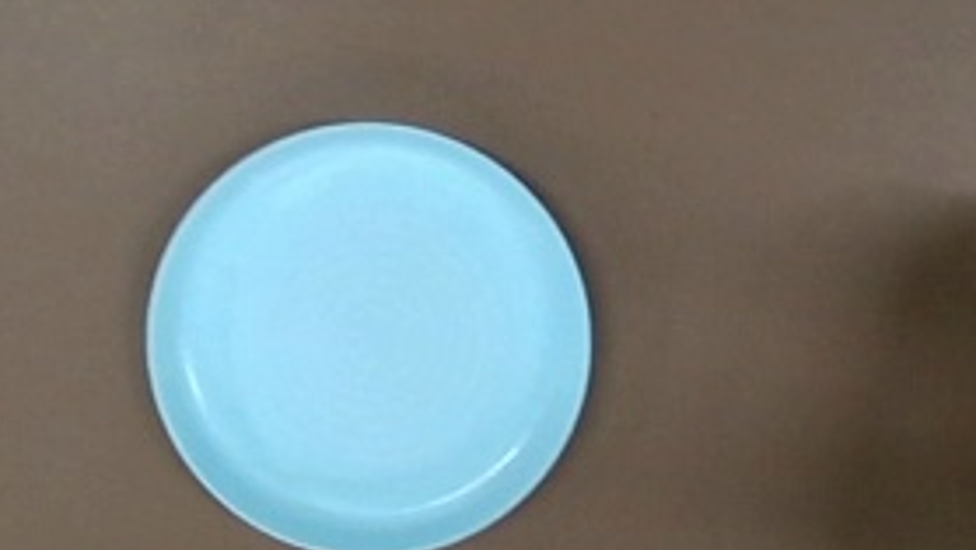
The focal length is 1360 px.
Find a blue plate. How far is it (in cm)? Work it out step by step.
Pixel: (376, 338)
Edges: (145, 341), (592, 341)
Size in pixels = 592 - 145 = 447 px
Real size ~ 18.9 cm
Depth = focal length * real size / size in pixels = 1360 * 18.9 / 447 = 57.5 cm
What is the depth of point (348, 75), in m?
0.58
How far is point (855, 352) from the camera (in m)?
0.60
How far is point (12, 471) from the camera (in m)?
0.59
